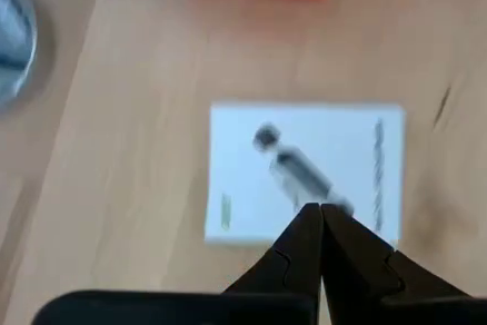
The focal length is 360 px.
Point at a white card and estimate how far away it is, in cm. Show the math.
Position in the image: (299, 154)
Opposite edges: (210, 173), (402, 175)
Apparent size = √((402 − 210)² + (175 − 173)²) = 192 px
Actual size ≈ 11.5 cm
Distance = focal length × actual size ÷ apparent size = 360 × 11.5 ÷ 192 = 21.6 cm
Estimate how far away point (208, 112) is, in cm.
22.6
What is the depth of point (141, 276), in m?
0.22
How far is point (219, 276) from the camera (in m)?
0.22
